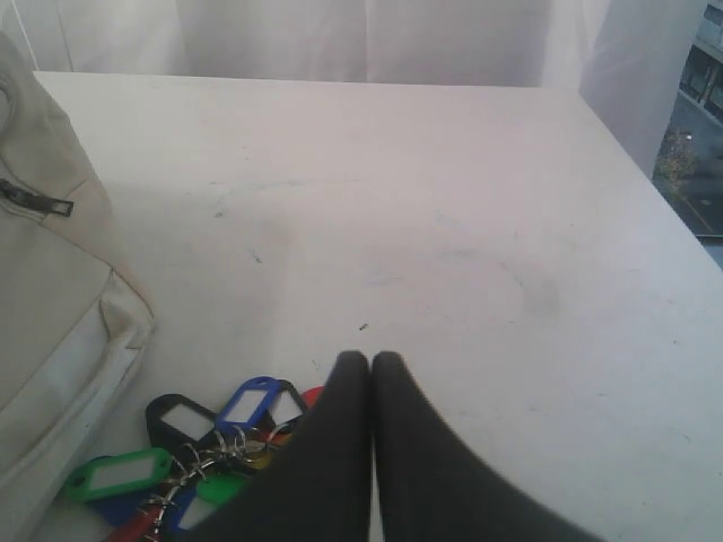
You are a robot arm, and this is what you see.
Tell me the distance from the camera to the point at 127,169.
I'd estimate 519 mm.

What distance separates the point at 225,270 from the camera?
Around 404 mm.

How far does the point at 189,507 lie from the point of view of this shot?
I'd estimate 245 mm.

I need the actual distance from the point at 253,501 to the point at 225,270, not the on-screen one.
347 mm

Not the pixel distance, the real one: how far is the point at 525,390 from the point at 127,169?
They're about 400 mm apart.

